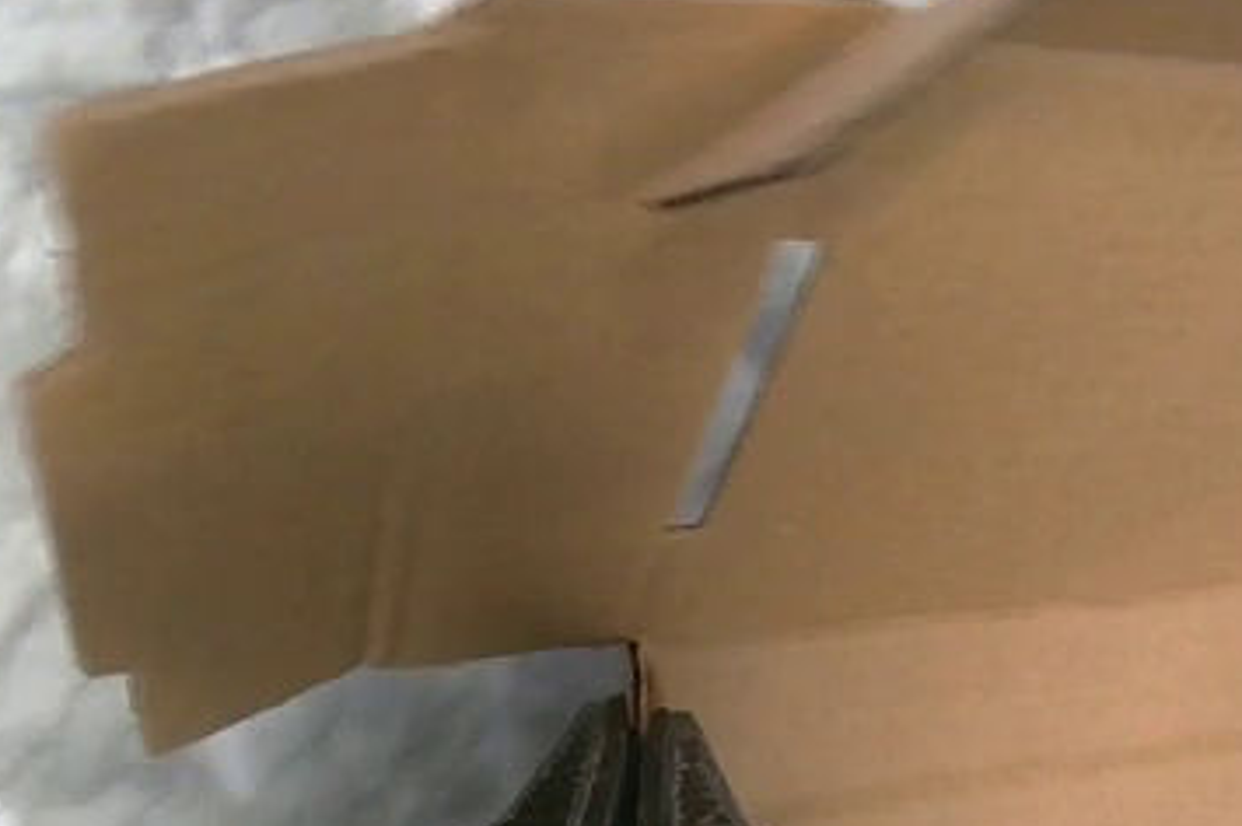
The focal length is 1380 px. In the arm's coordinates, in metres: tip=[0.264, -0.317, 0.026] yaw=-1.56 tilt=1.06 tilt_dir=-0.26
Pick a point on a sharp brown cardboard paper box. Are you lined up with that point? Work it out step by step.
Sharp brown cardboard paper box: at (1089, 397)
Spot straight below the gripper: (602, 738)
Error right in the image: about 0.030 m
Error up in the image: about 0.034 m
Image right, in the arm's axes = (cos(yaw), sin(yaw)) = (cos(-1.56), sin(-1.56)) = (0.011, -1.000)
Image up, in the arm's axes = (-sin(yaw), cos(yaw)) = (1.000, 0.011)
Move = error right * image right + error up * image up = 0.030 * (0.011, -1.000) + 0.034 * (1.000, 0.011) = (0.034, -0.030) m
New position = tip + move = (0.264, -0.317) + (0.034, -0.030) = (0.298, -0.347) m
Length of the move = sqrt(0.034^2 + (-0.030)^2) = 0.045 m
Lined up (within 0.02 m)? 0.045 >= 0.02, so no
